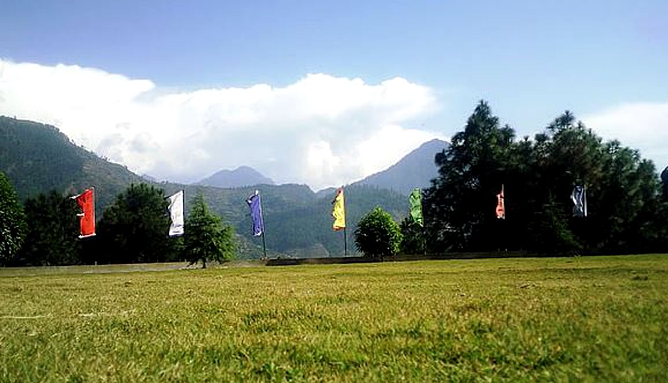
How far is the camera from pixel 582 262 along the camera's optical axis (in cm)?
4220

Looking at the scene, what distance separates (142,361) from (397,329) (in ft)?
11.2

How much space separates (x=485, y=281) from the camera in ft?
67.8

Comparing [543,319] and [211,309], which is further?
[211,309]

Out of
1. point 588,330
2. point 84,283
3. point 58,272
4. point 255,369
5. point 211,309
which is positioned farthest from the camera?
point 58,272

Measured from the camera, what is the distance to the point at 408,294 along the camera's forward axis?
14482 mm

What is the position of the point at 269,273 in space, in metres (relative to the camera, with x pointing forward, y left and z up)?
(45.12, 5.07, -6.40)

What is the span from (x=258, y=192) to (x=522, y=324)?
6500cm

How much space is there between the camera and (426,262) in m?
64.4

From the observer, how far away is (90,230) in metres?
51.9

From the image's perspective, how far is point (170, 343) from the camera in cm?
750

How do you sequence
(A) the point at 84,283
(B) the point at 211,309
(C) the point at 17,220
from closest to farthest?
(B) the point at 211,309 → (A) the point at 84,283 → (C) the point at 17,220

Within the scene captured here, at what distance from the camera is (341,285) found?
20969mm

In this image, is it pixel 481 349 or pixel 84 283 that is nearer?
pixel 481 349

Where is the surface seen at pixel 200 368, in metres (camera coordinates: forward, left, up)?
(5.98, 1.38, -1.84)

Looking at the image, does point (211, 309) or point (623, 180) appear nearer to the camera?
point (211, 309)

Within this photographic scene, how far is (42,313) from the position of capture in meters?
12.3

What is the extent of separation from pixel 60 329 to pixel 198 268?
72.4 metres

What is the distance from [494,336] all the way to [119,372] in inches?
172

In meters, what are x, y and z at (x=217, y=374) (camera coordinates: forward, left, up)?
(5.70, 1.15, -1.80)

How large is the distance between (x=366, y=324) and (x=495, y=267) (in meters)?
31.0

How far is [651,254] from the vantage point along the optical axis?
59175 millimetres

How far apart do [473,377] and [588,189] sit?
270 feet
